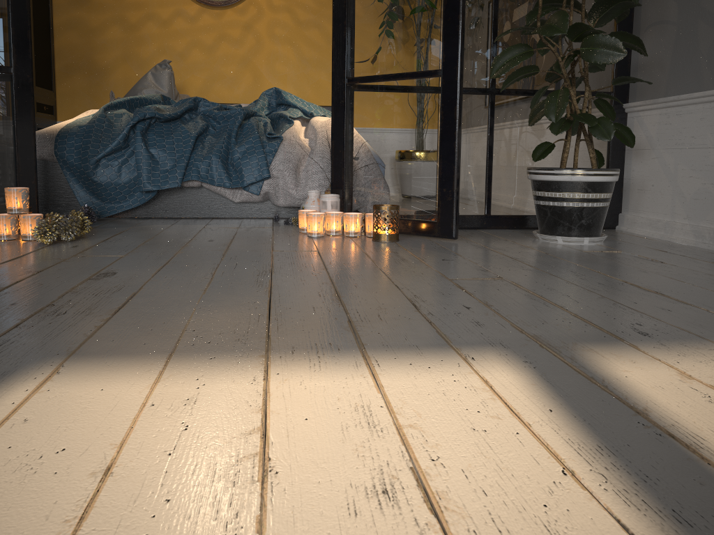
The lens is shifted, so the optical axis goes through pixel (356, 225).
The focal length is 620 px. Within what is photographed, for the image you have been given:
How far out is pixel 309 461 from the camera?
2.15 feet

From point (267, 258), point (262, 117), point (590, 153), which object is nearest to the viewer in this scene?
point (267, 258)

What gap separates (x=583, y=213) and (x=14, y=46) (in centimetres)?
237

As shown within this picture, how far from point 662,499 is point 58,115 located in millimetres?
5402

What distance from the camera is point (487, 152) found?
286 centimetres

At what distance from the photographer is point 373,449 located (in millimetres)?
683

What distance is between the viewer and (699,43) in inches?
95.6

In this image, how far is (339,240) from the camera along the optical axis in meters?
2.43

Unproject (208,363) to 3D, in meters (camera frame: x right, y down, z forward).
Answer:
(-0.23, 0.22, 0.96)

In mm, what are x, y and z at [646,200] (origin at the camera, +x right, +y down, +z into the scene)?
(1298, -110, 2771)

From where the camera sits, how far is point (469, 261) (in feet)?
6.44

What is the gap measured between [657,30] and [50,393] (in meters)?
2.76

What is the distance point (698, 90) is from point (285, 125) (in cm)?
193

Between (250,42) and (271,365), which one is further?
(250,42)

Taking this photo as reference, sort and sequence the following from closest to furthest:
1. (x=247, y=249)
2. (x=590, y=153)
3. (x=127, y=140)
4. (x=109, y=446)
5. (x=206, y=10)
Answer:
1. (x=109, y=446)
2. (x=247, y=249)
3. (x=590, y=153)
4. (x=127, y=140)
5. (x=206, y=10)

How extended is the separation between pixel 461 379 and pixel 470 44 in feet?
7.20

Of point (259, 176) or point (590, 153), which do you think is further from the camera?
point (259, 176)

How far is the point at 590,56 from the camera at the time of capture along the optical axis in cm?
222

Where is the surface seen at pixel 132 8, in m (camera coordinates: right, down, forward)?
(-1.85, -1.79, 5.07)

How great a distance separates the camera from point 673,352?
3.42 ft

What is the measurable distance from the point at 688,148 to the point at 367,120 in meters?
1.31

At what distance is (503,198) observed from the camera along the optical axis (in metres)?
2.90

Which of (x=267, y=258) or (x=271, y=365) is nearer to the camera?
(x=271, y=365)
